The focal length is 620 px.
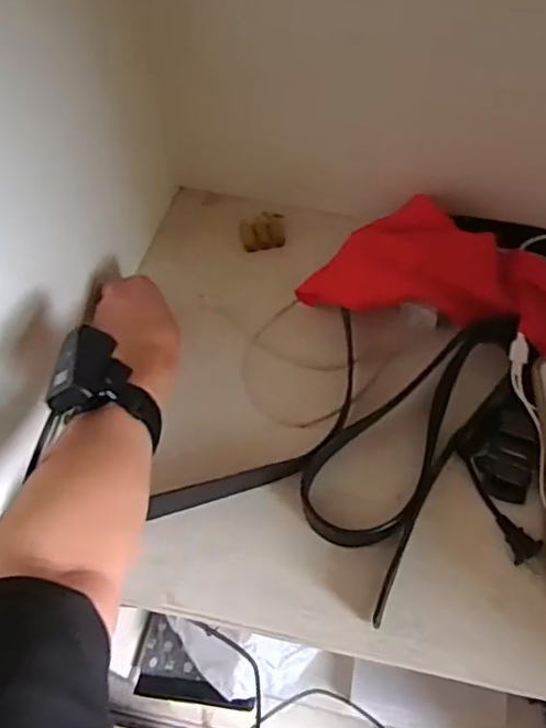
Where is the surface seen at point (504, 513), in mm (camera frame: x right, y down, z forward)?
(205, 133, 529)

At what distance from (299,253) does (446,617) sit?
1.368 ft

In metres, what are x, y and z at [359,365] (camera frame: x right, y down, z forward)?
(0.089, 0.001, 0.625)

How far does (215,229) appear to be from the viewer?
2.394ft

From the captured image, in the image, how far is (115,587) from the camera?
0.370 meters

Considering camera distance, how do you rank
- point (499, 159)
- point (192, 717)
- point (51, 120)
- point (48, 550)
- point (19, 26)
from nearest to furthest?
point (48, 550) → point (19, 26) → point (51, 120) → point (499, 159) → point (192, 717)

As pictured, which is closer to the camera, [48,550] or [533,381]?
[48,550]

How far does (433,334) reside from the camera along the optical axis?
0.635 metres

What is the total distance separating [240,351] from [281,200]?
0.221m

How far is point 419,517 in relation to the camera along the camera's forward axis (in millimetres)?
528

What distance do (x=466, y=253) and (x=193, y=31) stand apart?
33.7cm

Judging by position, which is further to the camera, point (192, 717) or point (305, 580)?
point (192, 717)

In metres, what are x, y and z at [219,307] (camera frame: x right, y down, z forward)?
(-0.054, -0.059, 0.659)

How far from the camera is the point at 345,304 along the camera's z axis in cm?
62.8

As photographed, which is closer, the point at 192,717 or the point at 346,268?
the point at 346,268

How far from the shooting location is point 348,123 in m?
0.707

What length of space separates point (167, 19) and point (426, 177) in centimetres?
33.5

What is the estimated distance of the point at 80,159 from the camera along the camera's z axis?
1.859ft

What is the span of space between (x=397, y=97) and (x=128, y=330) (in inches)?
16.21

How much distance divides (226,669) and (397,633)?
16.70 inches

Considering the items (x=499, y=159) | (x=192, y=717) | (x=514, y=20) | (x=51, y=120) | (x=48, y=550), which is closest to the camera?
(x=48, y=550)

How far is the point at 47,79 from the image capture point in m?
0.515

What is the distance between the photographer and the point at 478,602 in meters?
0.499
